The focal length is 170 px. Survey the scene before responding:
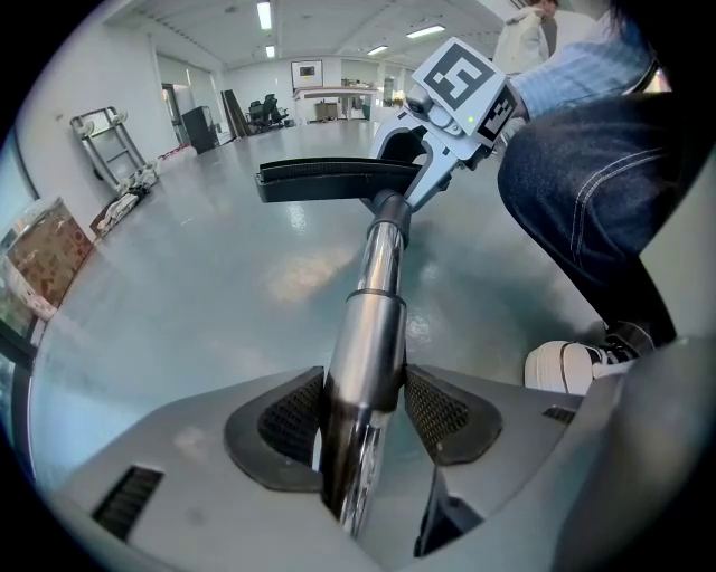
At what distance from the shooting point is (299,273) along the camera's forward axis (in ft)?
0.64

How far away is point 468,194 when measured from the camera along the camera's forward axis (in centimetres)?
35.0

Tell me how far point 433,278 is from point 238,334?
0.23 meters

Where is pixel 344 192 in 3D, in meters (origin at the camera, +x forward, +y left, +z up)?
(0.147, 0.016, 0.086)

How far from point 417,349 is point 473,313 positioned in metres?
0.09

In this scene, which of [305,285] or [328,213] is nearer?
[305,285]

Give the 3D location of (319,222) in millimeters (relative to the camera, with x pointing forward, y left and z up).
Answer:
(253, 66, 97)

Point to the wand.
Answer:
(368,313)

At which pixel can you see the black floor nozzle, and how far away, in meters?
(326, 180), 0.132 meters

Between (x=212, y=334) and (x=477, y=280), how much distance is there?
32.9cm

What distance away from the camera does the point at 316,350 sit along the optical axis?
0.473 ft

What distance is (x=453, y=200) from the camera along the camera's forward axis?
0.32 m

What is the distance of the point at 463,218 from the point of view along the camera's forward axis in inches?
11.23

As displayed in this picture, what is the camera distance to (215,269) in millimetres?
192

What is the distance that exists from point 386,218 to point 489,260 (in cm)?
19.4

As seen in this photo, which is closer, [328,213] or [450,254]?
[450,254]

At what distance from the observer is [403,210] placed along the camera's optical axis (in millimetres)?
161

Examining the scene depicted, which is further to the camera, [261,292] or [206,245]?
[206,245]

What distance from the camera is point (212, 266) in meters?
0.20
